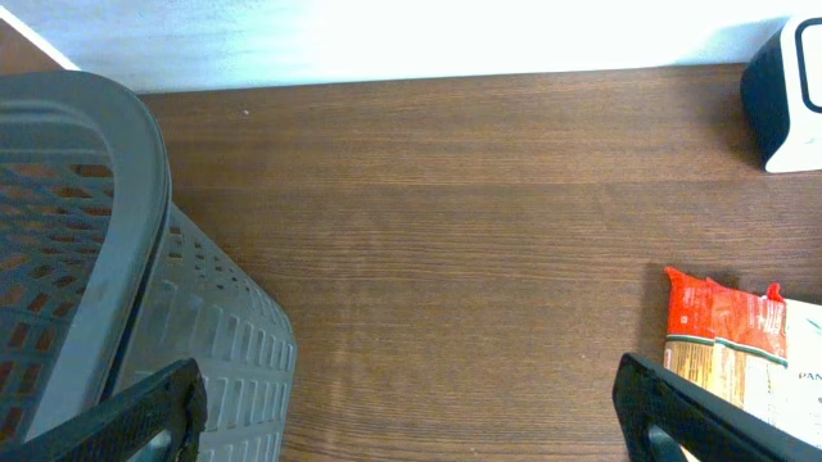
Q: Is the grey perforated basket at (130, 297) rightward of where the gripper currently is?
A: no
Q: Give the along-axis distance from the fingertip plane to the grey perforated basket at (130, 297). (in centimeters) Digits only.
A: 4.6
